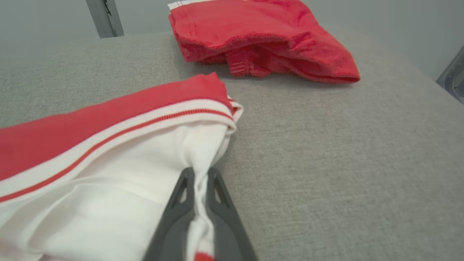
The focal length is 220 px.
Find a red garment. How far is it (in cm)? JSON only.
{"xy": [261, 34], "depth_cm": 17.0}
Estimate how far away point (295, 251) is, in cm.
11.6
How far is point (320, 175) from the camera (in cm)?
14.2
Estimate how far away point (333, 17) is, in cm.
55.7
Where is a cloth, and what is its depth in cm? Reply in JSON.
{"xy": [97, 163], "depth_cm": 12.7}
